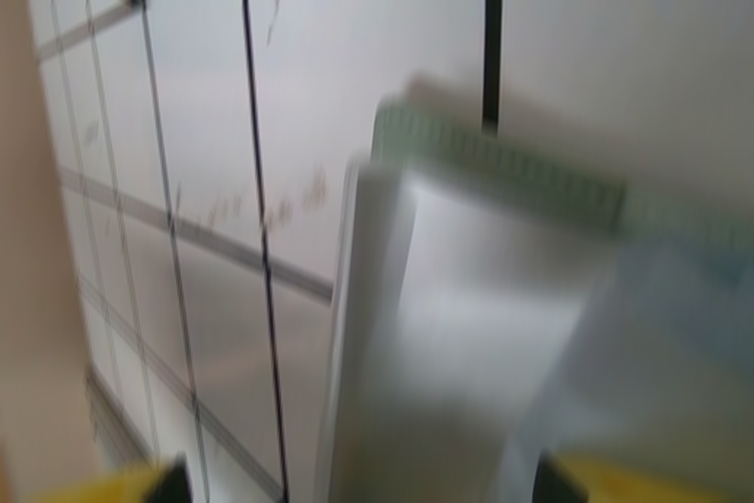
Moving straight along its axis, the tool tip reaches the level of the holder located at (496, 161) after 0.04 m.
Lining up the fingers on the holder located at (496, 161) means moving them 0.02 m to the right and 0.04 m up.
